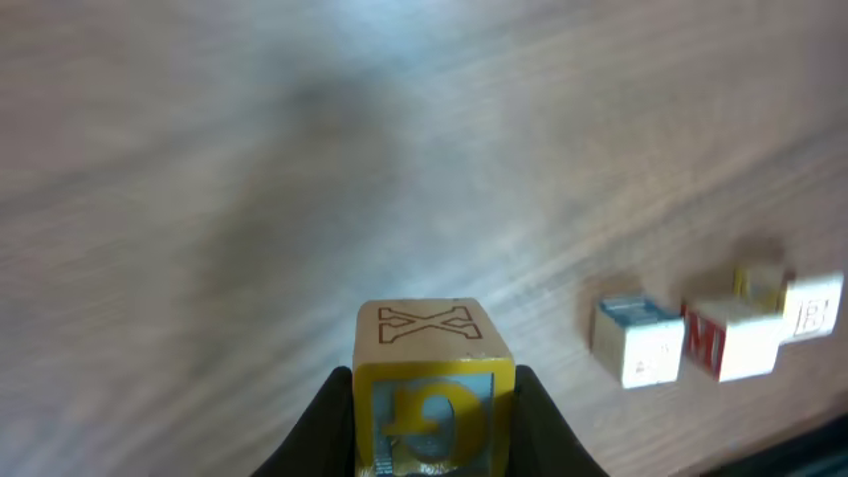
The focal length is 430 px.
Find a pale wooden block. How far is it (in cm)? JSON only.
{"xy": [637, 335], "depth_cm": 19.2}
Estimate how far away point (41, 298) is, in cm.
17.7
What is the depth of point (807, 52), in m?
0.197
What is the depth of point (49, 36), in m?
0.150
